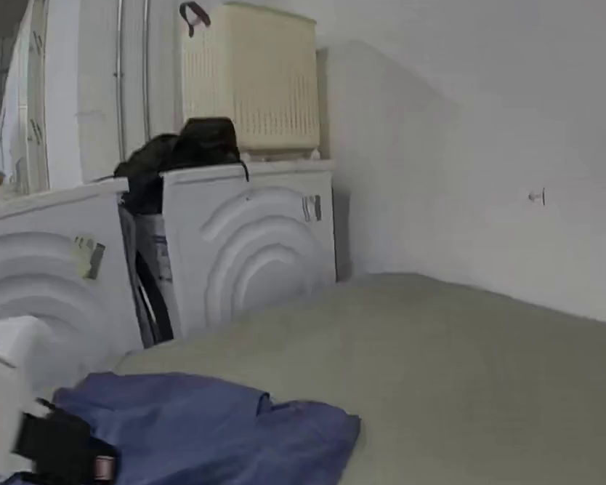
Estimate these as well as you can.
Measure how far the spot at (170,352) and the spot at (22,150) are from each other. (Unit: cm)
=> 248.2
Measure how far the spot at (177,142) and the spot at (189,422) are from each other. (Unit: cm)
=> 72.4
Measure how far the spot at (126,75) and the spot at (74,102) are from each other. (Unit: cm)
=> 24.8
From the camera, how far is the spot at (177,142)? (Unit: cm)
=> 100.2
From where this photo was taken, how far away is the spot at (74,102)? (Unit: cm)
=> 159.0
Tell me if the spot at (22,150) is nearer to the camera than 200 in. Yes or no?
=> Yes
